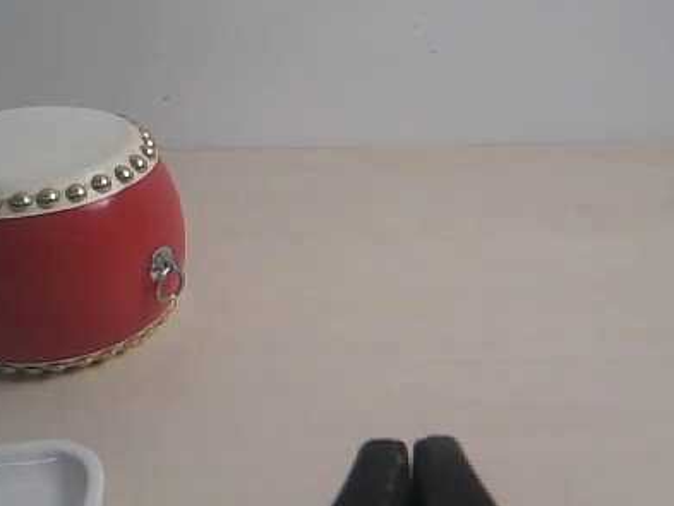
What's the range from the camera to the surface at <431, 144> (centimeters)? The depth of the surface at <431, 144> is 70.1 centimeters.
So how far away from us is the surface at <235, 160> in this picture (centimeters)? The range from the camera to the surface at <235, 160> is 67.9 centimeters.
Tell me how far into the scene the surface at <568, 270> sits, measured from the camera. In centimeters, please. From the viewpoint of this photo, the surface at <568, 270> is 52.6 centimeters away.
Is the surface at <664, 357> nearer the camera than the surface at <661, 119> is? yes
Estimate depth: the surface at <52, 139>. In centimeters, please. The surface at <52, 139> is at a depth of 44.2 centimeters.
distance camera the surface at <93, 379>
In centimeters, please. The depth of the surface at <93, 379> is 44.1 centimeters.
